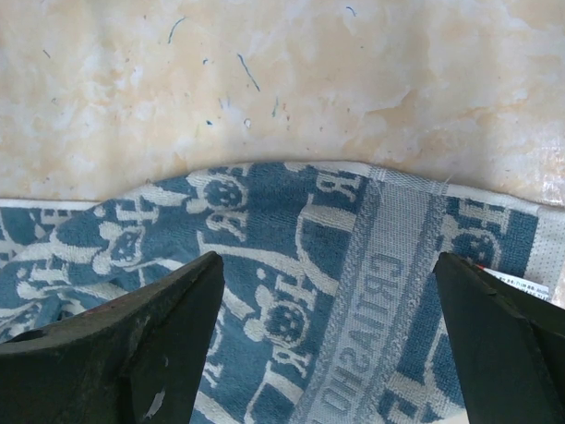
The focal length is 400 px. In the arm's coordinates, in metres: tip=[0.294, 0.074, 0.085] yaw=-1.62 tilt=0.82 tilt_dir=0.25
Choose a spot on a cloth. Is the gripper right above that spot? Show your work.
Cloth: pixel (330, 232)
Spot straight below the gripper: (372, 231)
Error right in the image ≈ -0.022 m
Error up in the image ≈ -0.001 m
Image right, in the arm's axes = (cos(yaw), sin(yaw)) = (cos(-1.62), sin(-1.62)) = (-0.049, -0.999)
Image up, in the arm's axes = (-sin(yaw), cos(yaw)) = (0.999, -0.049)
Move = error right · image right + error up · image up = -0.022 · (-0.049, -0.999) + (-0.001) · (0.999, -0.049) = (0.000, 0.022) m
Target = tip + move = (0.294, 0.074) + (0.000, 0.022) = (0.294, 0.096) m
Length of the move = √(0.000² + 0.022²) = 0.022 m
Lined up (within 0.02 m)? 0.022 ≥ 0.02, so no
